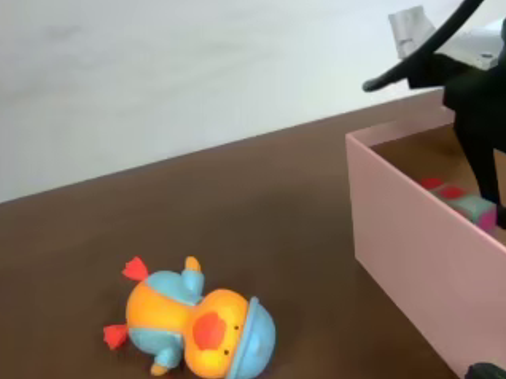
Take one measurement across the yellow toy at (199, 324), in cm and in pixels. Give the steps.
Physical size ~ 9.6 cm
Opposite edges: (128, 301), (273, 348)
Apparent size = sqrt((273 - 128)**2 + (348 - 301)**2) = 152 px
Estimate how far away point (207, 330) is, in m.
0.292
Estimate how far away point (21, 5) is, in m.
0.521
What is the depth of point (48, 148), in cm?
59.3
